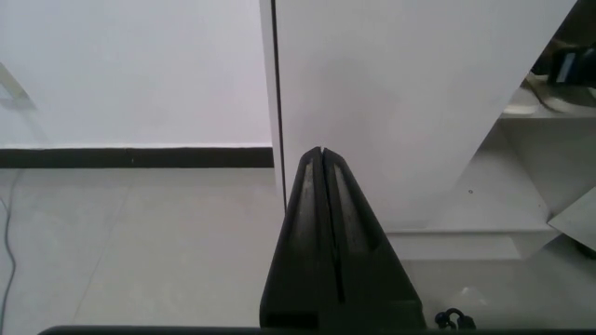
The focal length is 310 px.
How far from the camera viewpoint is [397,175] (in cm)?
35.7

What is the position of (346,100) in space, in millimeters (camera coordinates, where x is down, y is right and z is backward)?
(-63, 45, -274)

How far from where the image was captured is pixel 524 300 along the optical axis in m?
0.51

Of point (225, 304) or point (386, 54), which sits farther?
point (225, 304)

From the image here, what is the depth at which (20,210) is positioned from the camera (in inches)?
24.27

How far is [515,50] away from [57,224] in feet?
2.52

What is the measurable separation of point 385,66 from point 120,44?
0.43 m

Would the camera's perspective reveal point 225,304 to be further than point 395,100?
Yes

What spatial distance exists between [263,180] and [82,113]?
1.192 ft

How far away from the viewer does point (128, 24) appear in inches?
17.74

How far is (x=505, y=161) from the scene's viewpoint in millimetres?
528

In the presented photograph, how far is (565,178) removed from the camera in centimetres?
44.1

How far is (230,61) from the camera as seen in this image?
0.49m

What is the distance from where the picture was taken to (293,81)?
25.6cm

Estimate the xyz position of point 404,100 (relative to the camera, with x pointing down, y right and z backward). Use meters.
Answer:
(-0.063, 0.098, -0.274)

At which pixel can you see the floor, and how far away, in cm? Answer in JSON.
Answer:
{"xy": [140, 243], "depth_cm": 57.4}

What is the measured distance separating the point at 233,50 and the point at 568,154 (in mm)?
523

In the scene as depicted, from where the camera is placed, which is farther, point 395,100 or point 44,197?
point 44,197
